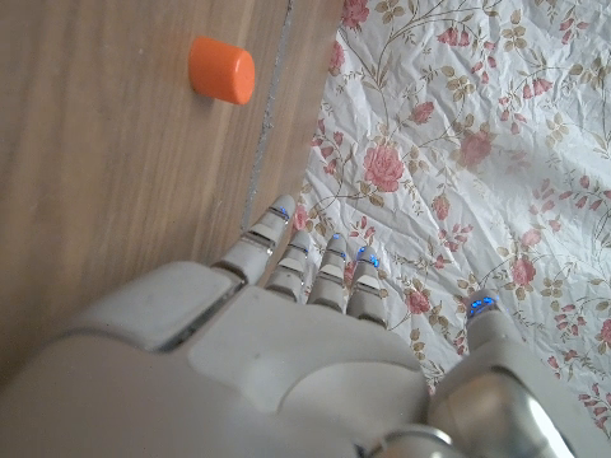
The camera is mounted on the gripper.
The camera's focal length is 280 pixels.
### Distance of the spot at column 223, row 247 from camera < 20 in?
Yes

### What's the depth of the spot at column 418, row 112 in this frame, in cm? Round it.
Approx. 50 cm

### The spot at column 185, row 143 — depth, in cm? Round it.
Approx. 17 cm

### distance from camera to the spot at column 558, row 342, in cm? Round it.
Approx. 48 cm

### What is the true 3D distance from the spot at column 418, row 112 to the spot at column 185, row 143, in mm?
Approx. 455 mm

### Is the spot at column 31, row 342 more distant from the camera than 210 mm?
No

